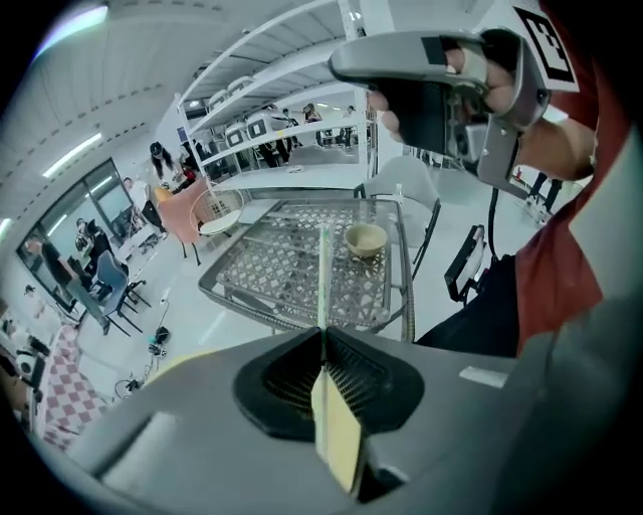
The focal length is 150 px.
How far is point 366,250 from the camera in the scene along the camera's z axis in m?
0.385

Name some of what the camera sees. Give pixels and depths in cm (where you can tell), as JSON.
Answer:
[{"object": "utensil", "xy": [323, 272]}, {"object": "mesh table", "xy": [271, 272]}, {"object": "small tan bowl", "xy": [365, 239], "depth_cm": 45.8}]

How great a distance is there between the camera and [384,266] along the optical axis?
1.296 ft

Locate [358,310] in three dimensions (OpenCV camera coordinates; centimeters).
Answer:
(8.5, 12.7, 31.7)

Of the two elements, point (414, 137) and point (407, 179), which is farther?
point (407, 179)

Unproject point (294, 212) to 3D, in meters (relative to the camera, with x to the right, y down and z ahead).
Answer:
(-0.122, -0.198, 0.714)

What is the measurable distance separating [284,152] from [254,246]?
68.98 inches

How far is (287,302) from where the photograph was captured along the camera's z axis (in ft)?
1.172

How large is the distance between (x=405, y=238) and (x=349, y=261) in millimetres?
208

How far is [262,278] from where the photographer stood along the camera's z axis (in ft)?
1.400

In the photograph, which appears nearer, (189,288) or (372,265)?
(372,265)

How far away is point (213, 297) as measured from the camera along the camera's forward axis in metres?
0.392

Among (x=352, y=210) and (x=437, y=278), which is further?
(x=437, y=278)

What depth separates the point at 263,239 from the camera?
57.2cm

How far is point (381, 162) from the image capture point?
1.172 meters

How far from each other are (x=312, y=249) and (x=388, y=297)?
270 mm

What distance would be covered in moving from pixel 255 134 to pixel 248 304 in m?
1.555

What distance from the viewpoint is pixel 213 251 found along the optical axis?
68.00 inches
